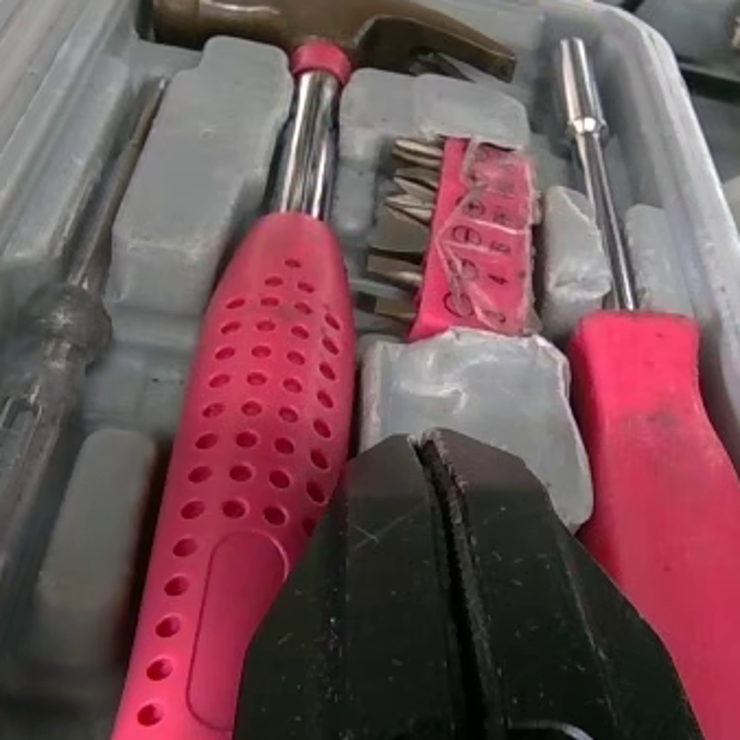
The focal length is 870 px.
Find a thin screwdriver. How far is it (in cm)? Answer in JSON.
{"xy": [668, 528], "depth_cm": 10.5}
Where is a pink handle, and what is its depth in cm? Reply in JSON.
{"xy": [263, 430], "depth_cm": 10.4}
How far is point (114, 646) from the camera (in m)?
0.097
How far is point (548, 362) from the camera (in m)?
0.121
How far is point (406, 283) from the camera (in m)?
0.136
